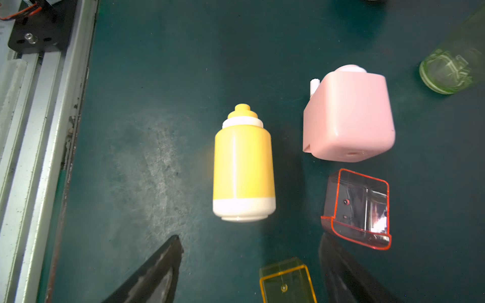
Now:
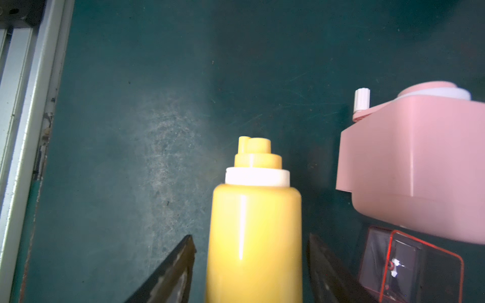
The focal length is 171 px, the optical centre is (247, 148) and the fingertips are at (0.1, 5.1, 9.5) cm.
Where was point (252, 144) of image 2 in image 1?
[238, 108]
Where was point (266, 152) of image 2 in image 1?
[247, 110]
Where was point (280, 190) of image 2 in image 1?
[256, 127]
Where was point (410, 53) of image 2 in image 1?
[348, 56]
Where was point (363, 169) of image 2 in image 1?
[314, 126]
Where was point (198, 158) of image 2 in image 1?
[199, 139]
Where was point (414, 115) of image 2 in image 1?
[333, 82]
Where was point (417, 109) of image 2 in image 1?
[334, 78]
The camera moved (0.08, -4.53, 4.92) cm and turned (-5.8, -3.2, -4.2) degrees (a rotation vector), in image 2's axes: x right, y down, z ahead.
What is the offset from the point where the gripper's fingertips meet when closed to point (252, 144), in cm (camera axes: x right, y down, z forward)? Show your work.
Match in image 1: (238, 108)
Lens distortion: small, but non-square pixels can throw off triangulation
Depth ≈ 9.4 cm
Right of the camera = (x - centre x) × depth / focal length = (252 - 247) × 9.4 / 171 = 0.3 cm
Down from the camera = (y - centre y) × depth / focal length = (144 - 148) × 9.4 / 171 = -0.2 cm
Offset = (right, down, depth) - fingertips = (0.3, -0.2, 9.4) - (0.1, 5.1, 9.5) = (0.2, -5.3, -0.1) cm
Between the fingers? no
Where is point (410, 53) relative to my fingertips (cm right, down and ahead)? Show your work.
Match in image 1: (348, 56)
Lens distortion: small
Corrected for the turn = (348, 56) rotated by (5.8, 3.2, 4.2) degrees = (376, 37)
Disparity in x = 376 - 410 = -34 px
Pixels from centre = 376 - 247 = 129 px
Depth = (focal length × move right - pixels from centre × move ahead) / disparity = (171 × 0.08 - 129 × 4.92) / (-34) = (13.68 - 634.68) / (-34) = -621 / (-34) = 18.3 cm
Right of the camera ≈ 17.5 cm
Down from the camera ≈ -9.5 cm
Offset = (right, down, depth) - fingertips = (17.5, -9.5, 18.3) - (0.1, 5.1, 9.5) = (17.4, -14.6, 8.8) cm
Between the fingers? no
